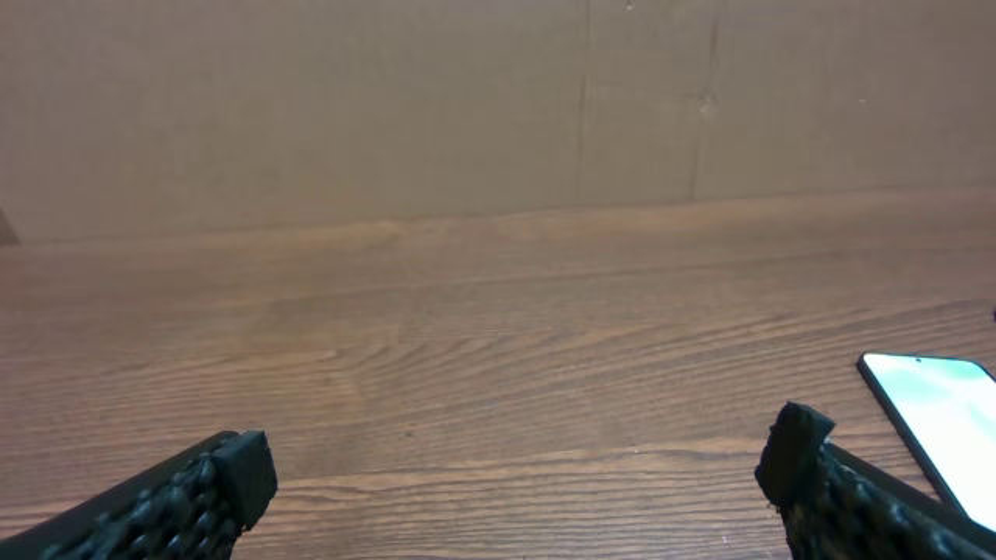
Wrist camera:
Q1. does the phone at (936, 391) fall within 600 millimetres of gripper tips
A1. Yes.

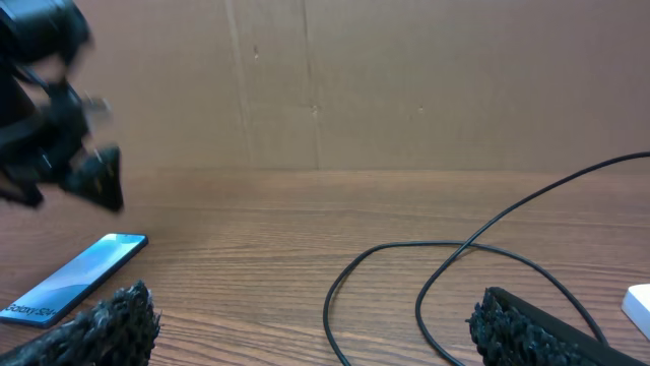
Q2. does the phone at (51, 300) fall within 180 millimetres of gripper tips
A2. No.

